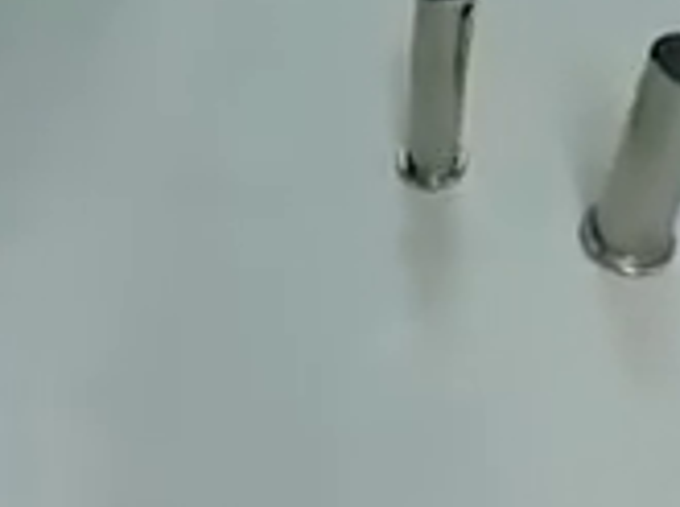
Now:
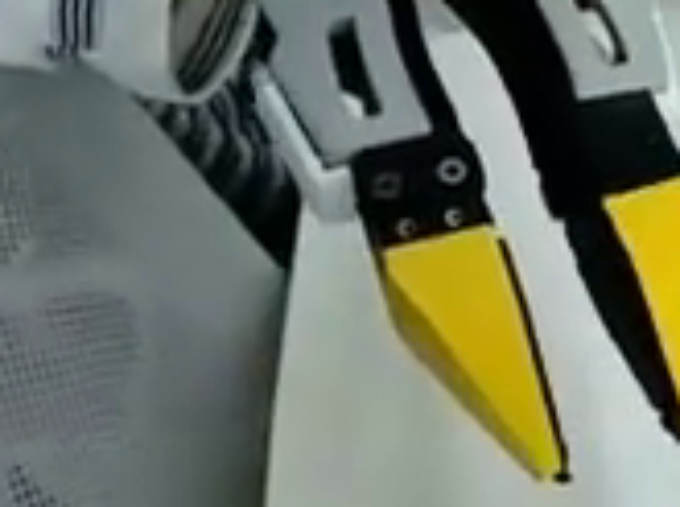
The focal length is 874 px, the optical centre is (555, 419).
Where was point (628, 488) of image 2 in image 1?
out of view
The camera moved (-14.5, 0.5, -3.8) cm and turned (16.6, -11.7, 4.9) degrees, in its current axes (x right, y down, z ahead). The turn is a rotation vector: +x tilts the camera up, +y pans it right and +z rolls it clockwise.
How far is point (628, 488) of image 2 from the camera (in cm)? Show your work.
In image 1: out of view, so can't triangulate
Depth by eye ≈ 26.6 cm
